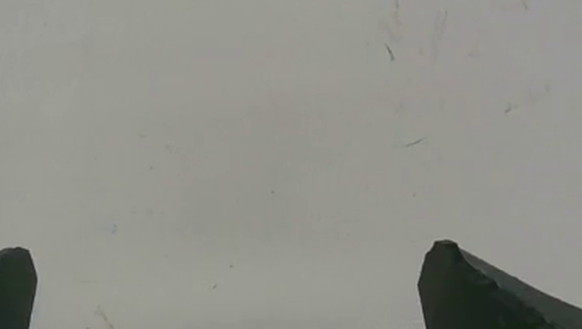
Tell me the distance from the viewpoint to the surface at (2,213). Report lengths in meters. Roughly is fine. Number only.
0.44
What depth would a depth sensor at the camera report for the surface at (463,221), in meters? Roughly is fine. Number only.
0.43
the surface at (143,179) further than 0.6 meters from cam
no
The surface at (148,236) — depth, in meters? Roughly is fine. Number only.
0.43
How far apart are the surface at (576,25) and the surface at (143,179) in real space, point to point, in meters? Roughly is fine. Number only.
0.31
